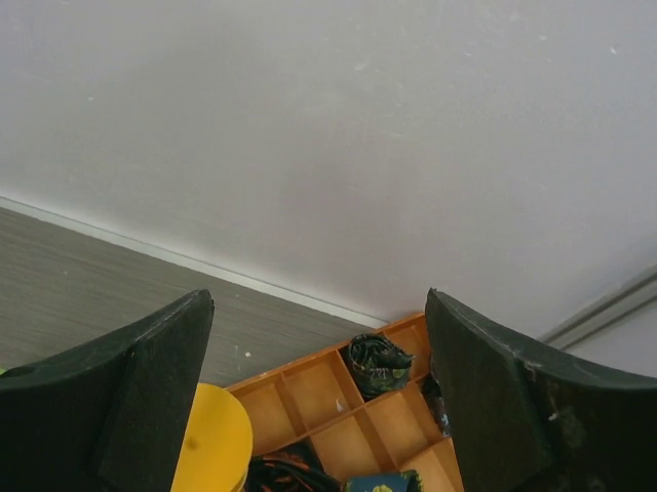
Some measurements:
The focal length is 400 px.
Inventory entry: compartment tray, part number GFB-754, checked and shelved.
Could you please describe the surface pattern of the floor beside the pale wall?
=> It is greyish with a faint, streaky wood-like grain.
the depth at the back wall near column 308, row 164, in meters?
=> 0.473
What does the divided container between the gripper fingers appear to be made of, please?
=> It appears to be made of plastic.
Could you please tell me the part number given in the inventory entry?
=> The part number is GFB-754.
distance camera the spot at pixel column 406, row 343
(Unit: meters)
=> 0.642
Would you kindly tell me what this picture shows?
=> Two dark gripper fingers reach over an orange compartmented tray holding a few dark items, with a yellow rounded object nearby, a grey wood-look surface and a plain pale wall.
